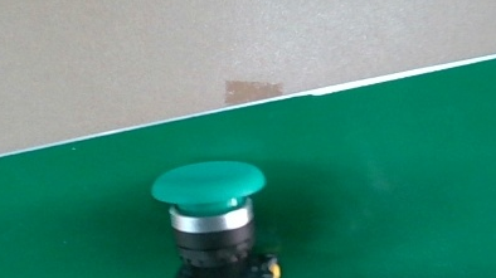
Input: What's your best estimate of how long the green button near [204, 188] is?
Output: Approximately 4.0 cm
Input: Report the depth value at the green button near [204, 188].
Output: Approximately 17.2 cm
